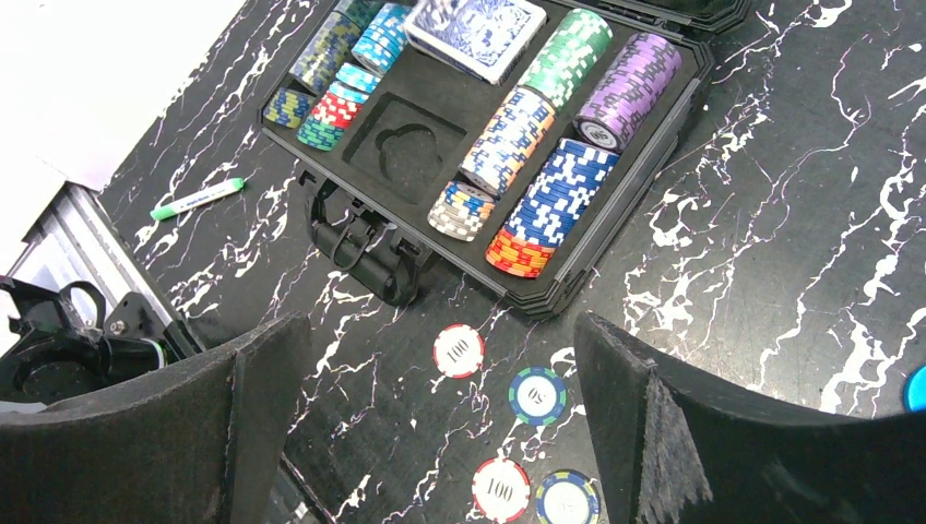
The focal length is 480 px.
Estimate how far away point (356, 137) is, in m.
0.39
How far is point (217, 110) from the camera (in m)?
0.54
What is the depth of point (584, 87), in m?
0.32
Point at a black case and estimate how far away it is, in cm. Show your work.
Location: (396, 155)
Edge pixels: (322, 251), (704, 79)
Apparent span = √((704 - 322)² + (251 - 79)²) = 419 px
True span ≈ 31.2 cm
Depth = focal length · true span / apparent span = 480 · 31.2 / 419 = 35.7 cm
